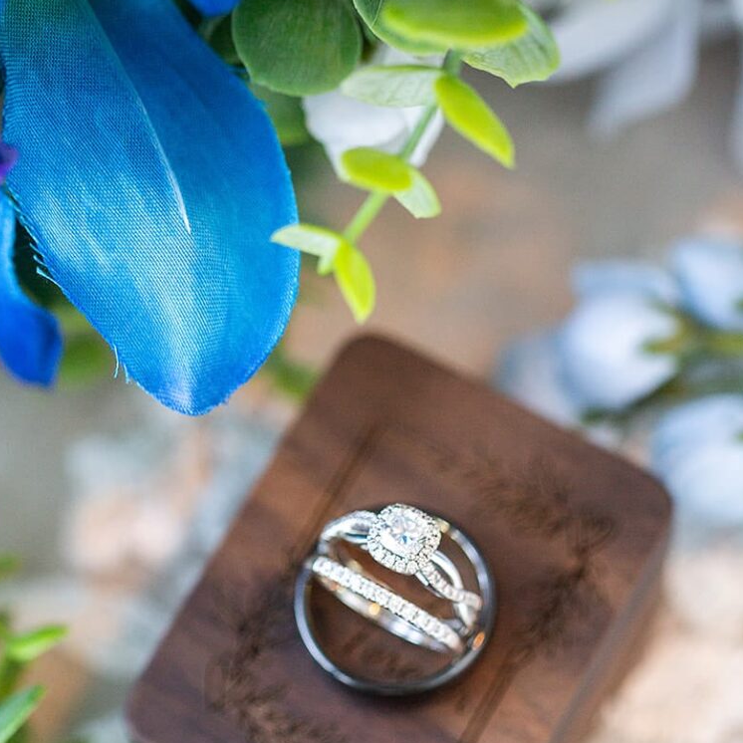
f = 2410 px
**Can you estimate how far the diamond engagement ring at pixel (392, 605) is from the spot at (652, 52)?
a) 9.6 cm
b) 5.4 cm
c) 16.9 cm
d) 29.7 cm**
a

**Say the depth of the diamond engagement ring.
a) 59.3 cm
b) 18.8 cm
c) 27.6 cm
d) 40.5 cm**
c

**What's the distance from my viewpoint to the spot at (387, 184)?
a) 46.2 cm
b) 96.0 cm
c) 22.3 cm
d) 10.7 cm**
c

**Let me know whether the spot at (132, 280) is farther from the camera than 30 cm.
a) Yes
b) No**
b

